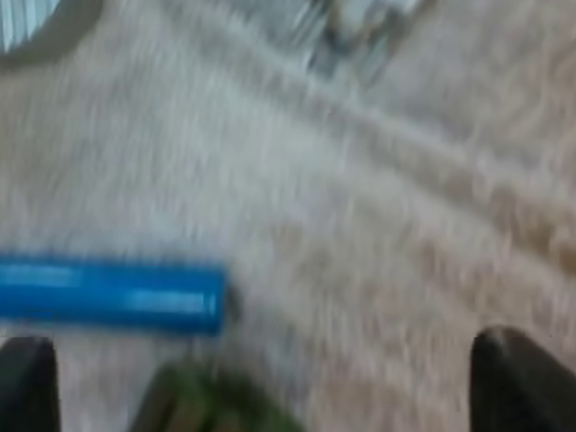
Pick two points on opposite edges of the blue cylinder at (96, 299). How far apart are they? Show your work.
True span ≈ 1.6 cm
Opposite edges: (95, 323), (99, 260)
Span in the image = √((99 − 95)² + (323 − 260)²) = 63 px
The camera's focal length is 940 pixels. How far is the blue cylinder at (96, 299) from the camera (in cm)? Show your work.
Depth = focal length × true span ÷ span in the image = 940 × 1.6 ÷ 63 = 23.9 cm
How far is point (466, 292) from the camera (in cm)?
23.8
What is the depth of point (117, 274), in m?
0.24
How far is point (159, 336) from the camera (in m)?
0.25
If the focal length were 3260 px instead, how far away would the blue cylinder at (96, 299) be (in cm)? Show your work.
Depth = focal length × true span ÷ span in the image = 3260 × 1.6 ÷ 63 = 82.8 cm
